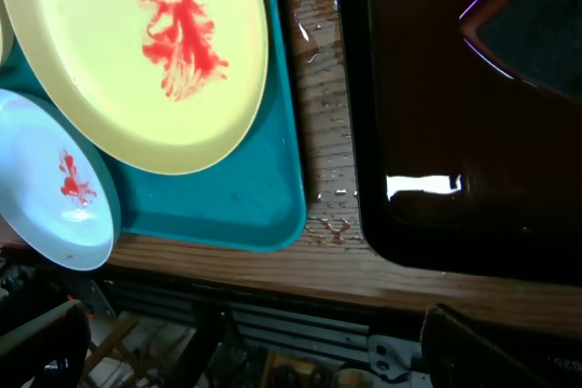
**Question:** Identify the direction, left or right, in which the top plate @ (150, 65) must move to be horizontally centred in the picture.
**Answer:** Right

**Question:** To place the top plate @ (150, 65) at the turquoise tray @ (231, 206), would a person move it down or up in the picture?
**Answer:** Down

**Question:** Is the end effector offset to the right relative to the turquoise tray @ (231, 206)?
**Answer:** Yes

